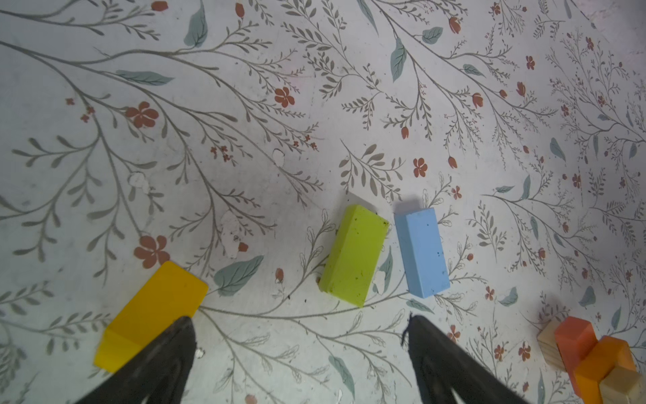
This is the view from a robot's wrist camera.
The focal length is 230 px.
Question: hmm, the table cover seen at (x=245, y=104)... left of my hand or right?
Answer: left

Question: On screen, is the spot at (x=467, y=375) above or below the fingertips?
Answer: below

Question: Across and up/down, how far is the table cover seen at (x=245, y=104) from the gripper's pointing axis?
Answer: left 0.039 m / up 0.072 m

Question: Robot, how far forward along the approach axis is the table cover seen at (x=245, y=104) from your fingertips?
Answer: 0.107 m

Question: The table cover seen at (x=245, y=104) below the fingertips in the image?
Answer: no

